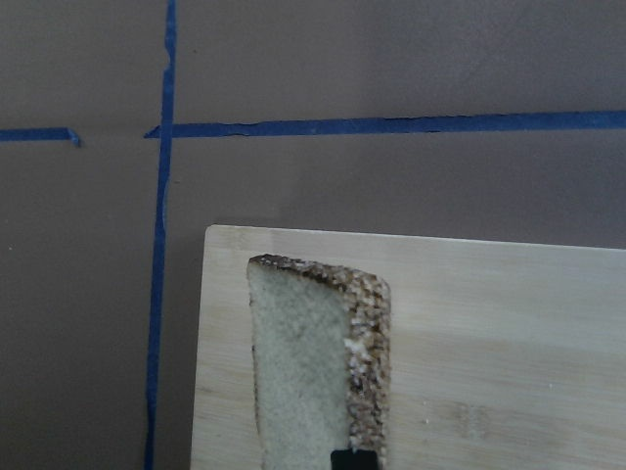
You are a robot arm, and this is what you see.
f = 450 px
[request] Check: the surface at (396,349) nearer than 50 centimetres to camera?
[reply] Yes.
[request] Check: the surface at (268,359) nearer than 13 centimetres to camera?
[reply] No.
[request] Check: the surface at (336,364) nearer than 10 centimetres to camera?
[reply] No.
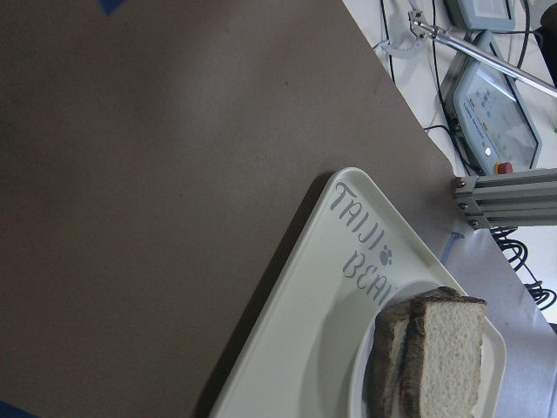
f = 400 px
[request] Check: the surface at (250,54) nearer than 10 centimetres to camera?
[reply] No.
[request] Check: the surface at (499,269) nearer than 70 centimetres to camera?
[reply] Yes.
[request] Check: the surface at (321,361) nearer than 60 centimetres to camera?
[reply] Yes.
